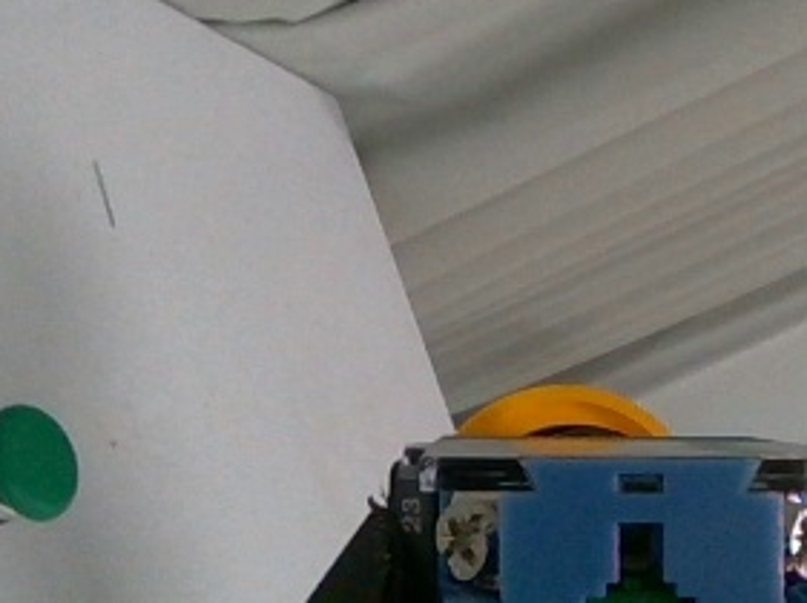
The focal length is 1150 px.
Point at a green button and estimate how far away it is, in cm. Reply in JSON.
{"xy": [30, 466], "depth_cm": 35.7}
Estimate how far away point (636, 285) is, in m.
1.35
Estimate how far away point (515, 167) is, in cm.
99.8
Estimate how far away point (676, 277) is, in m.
1.37
